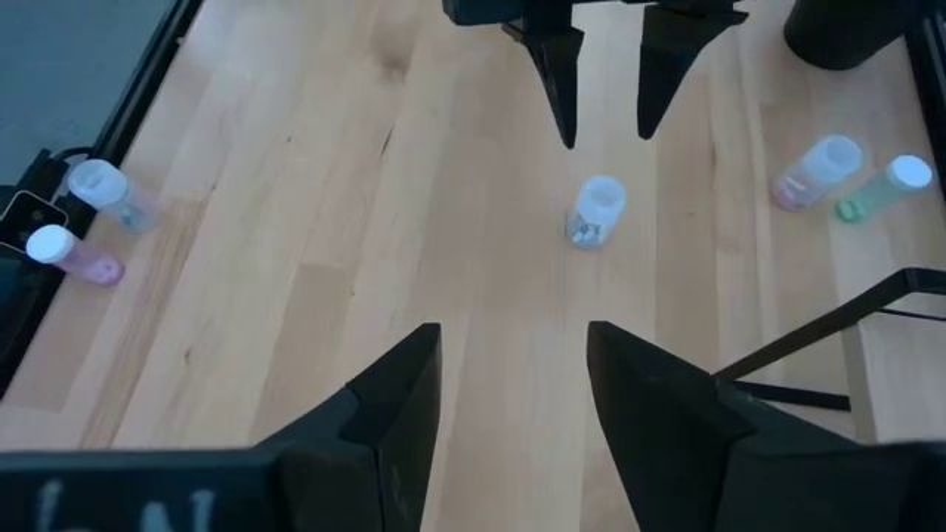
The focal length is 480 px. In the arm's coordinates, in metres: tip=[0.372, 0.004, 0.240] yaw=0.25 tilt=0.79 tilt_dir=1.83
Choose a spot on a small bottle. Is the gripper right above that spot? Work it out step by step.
Small bottle: at (56, 249)
Going straight down, the gripper lands at: (490, 437)
Gap right in the picture ≈ -0.297 m
Gap up in the picture ≈ 0.116 m
Picture right, in the arm's axes = (cos(yaw), sin(yaw)) = (cos(0.25), sin(0.25)) = (0.969, 0.247)
Picture up, in the arm's axes = (-sin(yaw), cos(yaw)) = (-0.247, 0.969)
Move = gap right × picture right + gap up × picture up = -0.297 × (0.969, 0.247) + 0.116 × (-0.247, 0.969) = (-0.316, 0.039) m
Target = tip + move = (0.372, 0.004) + (-0.316, 0.039) = (0.056, 0.043) m
Length of the move = √((-0.316)² + 0.039²) = 0.318 m
Lined up (within 0.02 m)? 0.318 ≥ 0.02, so no
